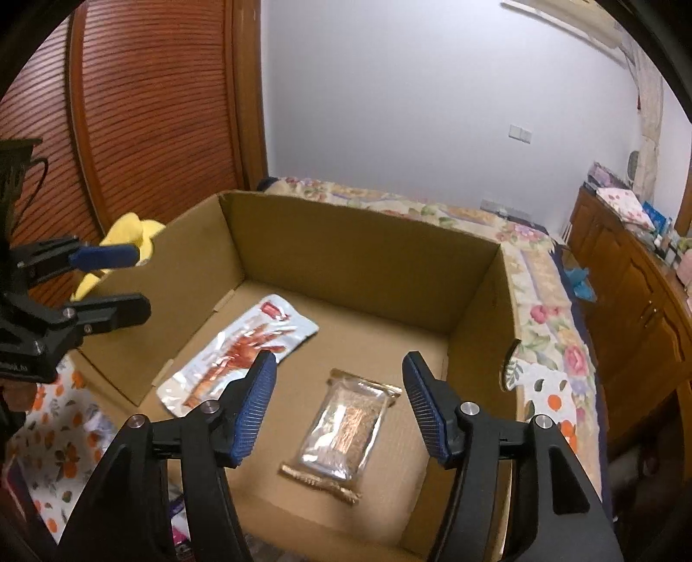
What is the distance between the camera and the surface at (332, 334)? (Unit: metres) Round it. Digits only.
0.28
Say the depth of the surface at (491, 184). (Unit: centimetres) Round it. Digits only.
161
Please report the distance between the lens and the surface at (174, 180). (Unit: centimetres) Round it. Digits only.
80
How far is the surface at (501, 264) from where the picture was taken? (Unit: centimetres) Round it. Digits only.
18
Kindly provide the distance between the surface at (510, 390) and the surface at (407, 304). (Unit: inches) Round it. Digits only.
7
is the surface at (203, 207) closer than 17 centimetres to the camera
Nope.
